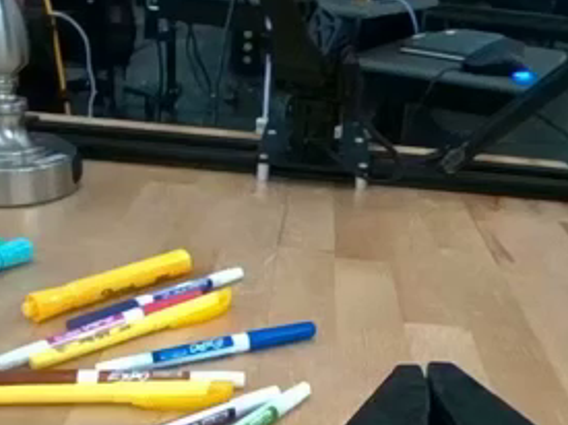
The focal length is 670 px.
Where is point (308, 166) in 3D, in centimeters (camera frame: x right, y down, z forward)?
(3.0, -5.0, 75.7)

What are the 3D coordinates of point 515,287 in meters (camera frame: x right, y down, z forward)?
(0.192, 0.062, 0.534)

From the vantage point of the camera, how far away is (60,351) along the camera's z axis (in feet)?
1.30

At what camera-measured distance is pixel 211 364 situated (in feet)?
1.33

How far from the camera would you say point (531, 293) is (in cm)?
52.3

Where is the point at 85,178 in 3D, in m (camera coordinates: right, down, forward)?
(-0.201, -0.033, 0.715)

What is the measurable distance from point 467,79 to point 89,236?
787mm

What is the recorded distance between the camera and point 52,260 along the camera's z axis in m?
0.53

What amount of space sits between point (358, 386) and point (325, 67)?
1.283ft

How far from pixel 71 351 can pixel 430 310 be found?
9.81 inches

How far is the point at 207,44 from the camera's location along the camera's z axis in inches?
89.47

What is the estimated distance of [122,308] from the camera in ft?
1.47

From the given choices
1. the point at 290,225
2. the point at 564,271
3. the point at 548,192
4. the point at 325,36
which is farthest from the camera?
the point at 548,192

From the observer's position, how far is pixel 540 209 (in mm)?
730

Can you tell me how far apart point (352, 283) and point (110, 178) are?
31.8 cm

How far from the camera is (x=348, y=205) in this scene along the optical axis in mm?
691

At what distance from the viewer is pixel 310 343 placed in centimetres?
43.5

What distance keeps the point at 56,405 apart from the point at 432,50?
1143 millimetres

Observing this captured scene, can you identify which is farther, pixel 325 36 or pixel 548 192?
pixel 548 192

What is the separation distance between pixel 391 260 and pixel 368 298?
2.96 inches

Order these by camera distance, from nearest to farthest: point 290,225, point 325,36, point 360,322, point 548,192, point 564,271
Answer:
point 360,322
point 564,271
point 290,225
point 325,36
point 548,192

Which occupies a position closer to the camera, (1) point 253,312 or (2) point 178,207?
(1) point 253,312

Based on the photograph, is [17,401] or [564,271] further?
[564,271]
